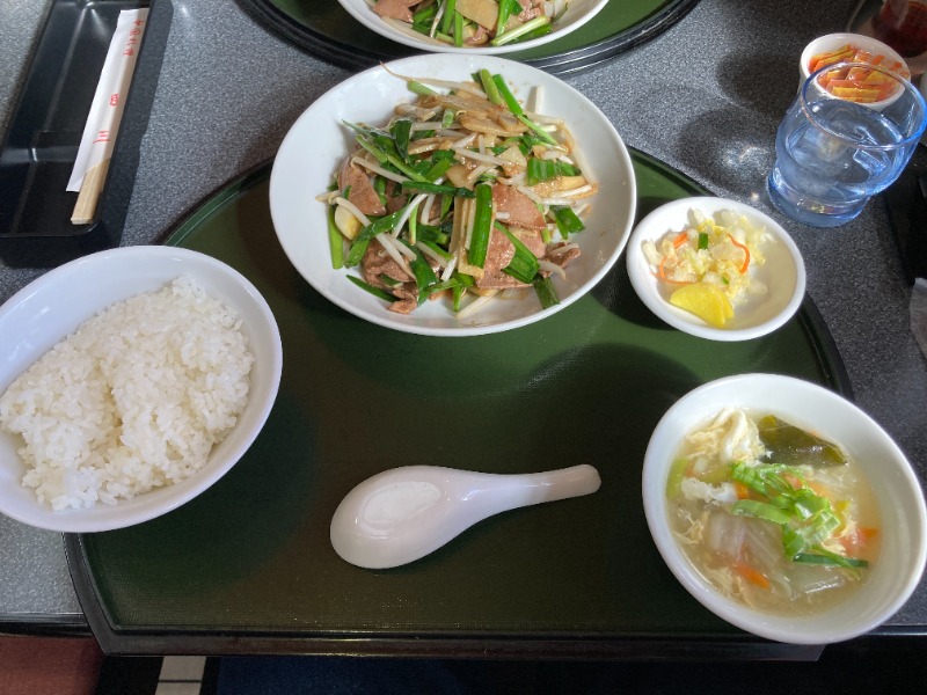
The longest side of the black lacquer tray at (460, 424) is approximately forty centimetres.
For the white ceramic soup spoon versus the small white bowl of salad at (716, 268), the deeper object is the small white bowl of salad.
The breadth of the white ceramic soup spoon is about four centimetres.
In camera coordinates, the black lacquer tray at (460, 424) has a depth of forty-nine centimetres.
The width of the small white bowl of salad at (716, 268) is ten centimetres.
Edge to edge, the stir-fried meat and vegetable dish at (459, 198) spans fifteen centimetres.
The image puts the stir-fried meat and vegetable dish at (459, 198) at a depth of fifty-three centimetres.
Width-wise, the white ceramic dish at (374, 109) comes in at twenty-one centimetres.
